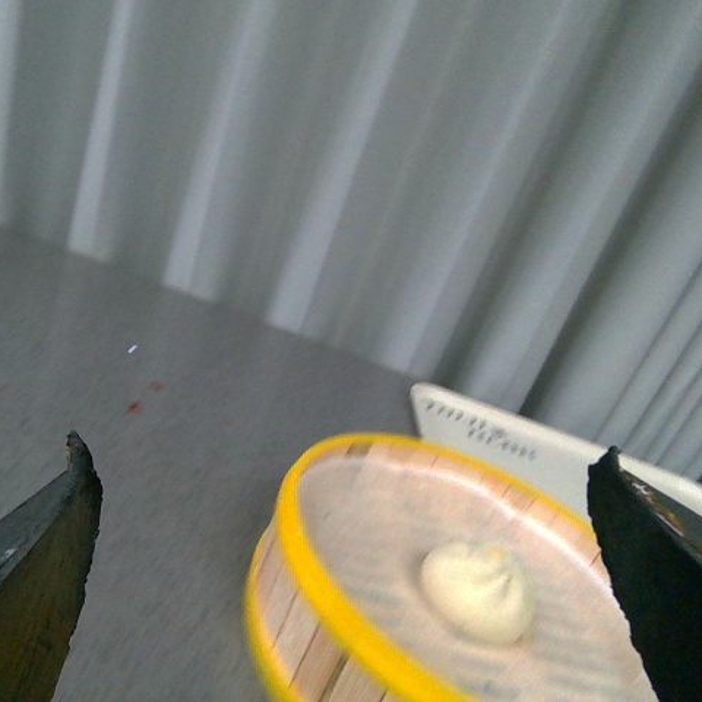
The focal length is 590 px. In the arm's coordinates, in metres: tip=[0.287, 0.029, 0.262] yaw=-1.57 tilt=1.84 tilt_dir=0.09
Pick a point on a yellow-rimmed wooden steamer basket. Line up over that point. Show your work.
Yellow-rimmed wooden steamer basket: at (342, 625)
Spot straight below the gripper: below the picture
Offset right in the picture ≈ 0.045 m
Offset up in the picture ≈ 0.096 m
Picture right, in the arm's axes = (cos(yaw), sin(yaw)) = (cos(-1.57), sin(-1.57)) = (0.001, -1.000)
Picture up, in the arm's axes = (-sin(yaw), cos(yaw)) = (1.000, 0.001)
Move = offset right · picture right + offset up · picture up = 0.045 · (0.001, -1.000) + 0.096 · (1.000, 0.001) = (0.096, -0.045) m
New position = tip + move = (0.287, 0.029) + (0.096, -0.045) = (0.383, -0.016) m
Distance to move = √(0.096² + (-0.045)²) = 0.106 m
Lined up to begin with (within 0.02 m)? 0.106 ≥ 0.02, so no
